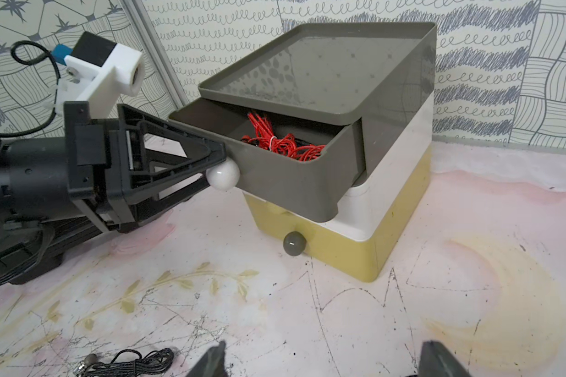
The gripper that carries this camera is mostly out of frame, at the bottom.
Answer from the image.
TCP lateral offset to the mustard-yellow tier at (x=358, y=257) (mm; count left as positive): -38
lateral move to align with the dark grey knob at (x=293, y=242) (mm; positive means left): 37
tool tip to the dark grey knob at (x=293, y=242) along axis (mm): 247
fingertip advance needed to reach the mustard-yellow tier at (x=358, y=257) (mm): 212
